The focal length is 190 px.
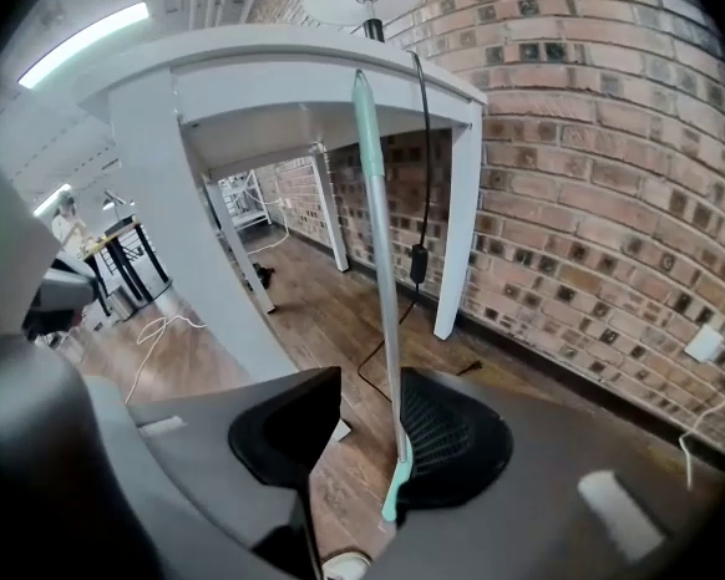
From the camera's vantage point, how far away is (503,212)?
1.259 ft

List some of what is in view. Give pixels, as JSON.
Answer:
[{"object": "broom", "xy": [379, 273]}]

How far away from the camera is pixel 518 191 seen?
32.9 cm

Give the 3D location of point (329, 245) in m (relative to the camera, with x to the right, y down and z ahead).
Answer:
(-0.237, -0.314, 1.306)

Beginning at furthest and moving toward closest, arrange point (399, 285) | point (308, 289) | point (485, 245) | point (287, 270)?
1. point (287, 270)
2. point (308, 289)
3. point (399, 285)
4. point (485, 245)

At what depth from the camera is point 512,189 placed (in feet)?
1.112

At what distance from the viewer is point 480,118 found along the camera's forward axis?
0.854ft

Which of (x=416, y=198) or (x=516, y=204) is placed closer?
(x=516, y=204)

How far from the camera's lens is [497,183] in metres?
0.358

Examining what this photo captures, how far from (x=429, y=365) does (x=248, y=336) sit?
0.605m

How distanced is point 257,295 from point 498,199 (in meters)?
1.055

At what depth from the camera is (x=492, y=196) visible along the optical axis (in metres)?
0.385

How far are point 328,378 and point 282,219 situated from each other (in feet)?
7.427

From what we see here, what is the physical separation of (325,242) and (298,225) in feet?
1.726

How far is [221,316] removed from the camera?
15.6cm

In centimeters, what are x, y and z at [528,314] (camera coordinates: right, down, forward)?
(49.9, 8.2, 45.3)

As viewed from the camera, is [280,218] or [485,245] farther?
[280,218]

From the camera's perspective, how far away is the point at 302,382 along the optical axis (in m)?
0.076
